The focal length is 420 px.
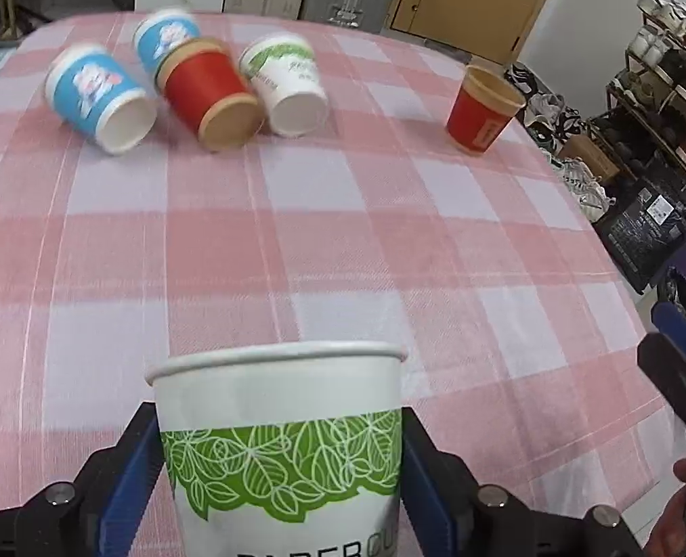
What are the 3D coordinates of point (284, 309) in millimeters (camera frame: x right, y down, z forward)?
(-36, 19, 256)

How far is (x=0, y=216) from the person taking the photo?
222 millimetres

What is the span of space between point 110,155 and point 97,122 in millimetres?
38

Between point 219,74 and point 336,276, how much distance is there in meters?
0.185

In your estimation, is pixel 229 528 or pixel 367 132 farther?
pixel 367 132

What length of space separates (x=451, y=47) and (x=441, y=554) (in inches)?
110.14

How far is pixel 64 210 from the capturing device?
0.243 meters

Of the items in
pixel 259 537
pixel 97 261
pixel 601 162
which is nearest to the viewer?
pixel 259 537

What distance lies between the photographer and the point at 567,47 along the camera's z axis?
210.1 cm

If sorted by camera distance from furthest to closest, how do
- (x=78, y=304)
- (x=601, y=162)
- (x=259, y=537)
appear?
(x=601, y=162) > (x=78, y=304) > (x=259, y=537)

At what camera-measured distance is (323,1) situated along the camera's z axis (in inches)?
55.87

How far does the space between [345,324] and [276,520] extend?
19.1 cm

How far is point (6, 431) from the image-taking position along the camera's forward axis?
6.06 inches

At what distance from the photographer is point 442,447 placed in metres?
0.235

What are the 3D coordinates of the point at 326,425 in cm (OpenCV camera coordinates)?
(-0.3, 3.0, 8.1)

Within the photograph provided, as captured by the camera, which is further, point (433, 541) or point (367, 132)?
point (367, 132)

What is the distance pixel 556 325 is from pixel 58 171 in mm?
433

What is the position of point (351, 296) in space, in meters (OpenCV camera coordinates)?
(0.005, 0.012, 0.278)

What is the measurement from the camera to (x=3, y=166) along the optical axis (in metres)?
0.247

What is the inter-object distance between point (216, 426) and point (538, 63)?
10.080ft

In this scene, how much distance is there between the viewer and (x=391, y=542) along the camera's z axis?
8.7 cm

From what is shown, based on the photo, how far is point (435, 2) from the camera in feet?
6.614

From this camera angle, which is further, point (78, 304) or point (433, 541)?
point (78, 304)
